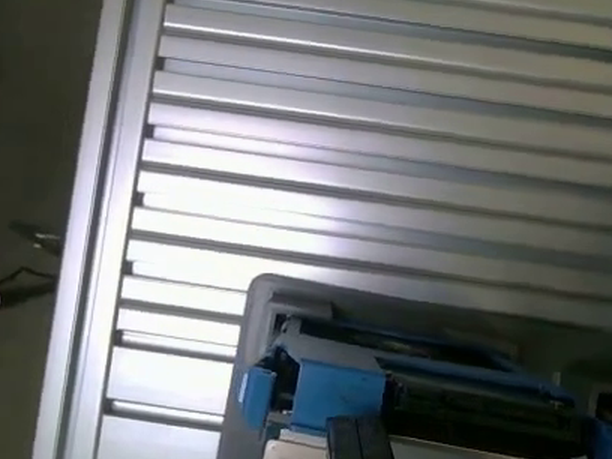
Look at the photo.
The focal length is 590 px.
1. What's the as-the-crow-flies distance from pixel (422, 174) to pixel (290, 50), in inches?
Close to 4.1 in.
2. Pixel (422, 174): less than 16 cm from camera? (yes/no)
No
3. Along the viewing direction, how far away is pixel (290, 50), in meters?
Somewhere near 0.338 m.
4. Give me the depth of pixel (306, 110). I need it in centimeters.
Depth: 33.6 cm.
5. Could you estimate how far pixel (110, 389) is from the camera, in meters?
Somewhere near 0.337 m.
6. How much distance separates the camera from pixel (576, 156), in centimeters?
It's 33.0 cm away.
